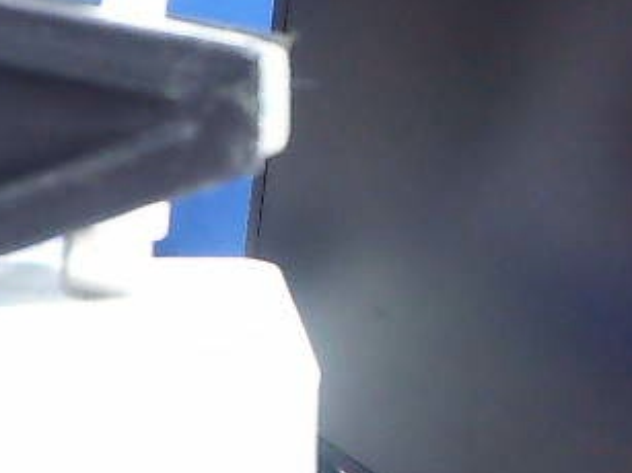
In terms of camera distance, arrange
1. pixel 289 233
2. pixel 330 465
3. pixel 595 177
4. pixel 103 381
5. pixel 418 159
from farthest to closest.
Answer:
pixel 330 465 > pixel 289 233 > pixel 418 159 > pixel 595 177 > pixel 103 381

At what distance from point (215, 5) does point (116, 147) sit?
1.876 feet

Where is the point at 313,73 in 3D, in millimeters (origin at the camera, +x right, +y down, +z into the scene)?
(-1, -71, 409)

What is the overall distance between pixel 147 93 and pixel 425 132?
1.045 feet

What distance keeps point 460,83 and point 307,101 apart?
3.00 inches

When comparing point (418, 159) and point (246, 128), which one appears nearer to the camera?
point (246, 128)

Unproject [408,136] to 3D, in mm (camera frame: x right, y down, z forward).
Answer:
(38, -41, 394)

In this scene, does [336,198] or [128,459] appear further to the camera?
[336,198]

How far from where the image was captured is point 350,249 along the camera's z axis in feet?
1.444

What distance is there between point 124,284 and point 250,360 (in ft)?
0.064

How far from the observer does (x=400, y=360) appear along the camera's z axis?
451mm

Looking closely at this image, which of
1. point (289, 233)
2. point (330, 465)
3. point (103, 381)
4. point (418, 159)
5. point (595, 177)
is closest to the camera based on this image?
point (103, 381)

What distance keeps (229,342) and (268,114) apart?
0.020m

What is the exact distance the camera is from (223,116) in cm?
7.7

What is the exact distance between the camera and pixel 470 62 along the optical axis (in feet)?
1.189

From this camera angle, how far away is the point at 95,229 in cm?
8.2

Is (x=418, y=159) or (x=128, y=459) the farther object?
(x=418, y=159)

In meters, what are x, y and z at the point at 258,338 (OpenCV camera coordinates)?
(-0.005, 0.008, 0.074)

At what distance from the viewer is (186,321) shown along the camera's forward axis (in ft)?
0.251

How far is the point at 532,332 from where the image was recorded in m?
0.399

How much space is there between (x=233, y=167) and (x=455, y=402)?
378 mm

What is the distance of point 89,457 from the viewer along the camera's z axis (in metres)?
0.069

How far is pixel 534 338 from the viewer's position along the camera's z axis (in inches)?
15.73
